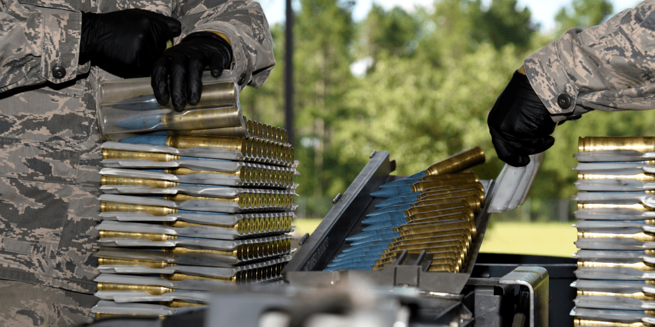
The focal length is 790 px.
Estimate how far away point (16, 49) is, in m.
0.977
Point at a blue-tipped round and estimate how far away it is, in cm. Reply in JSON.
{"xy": [139, 104], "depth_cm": 95.4}
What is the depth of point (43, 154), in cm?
110.2
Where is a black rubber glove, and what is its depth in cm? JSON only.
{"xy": [126, 40], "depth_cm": 98.8}
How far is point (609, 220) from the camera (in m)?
0.930
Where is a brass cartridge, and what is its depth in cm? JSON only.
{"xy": [438, 226], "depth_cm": 97.5}
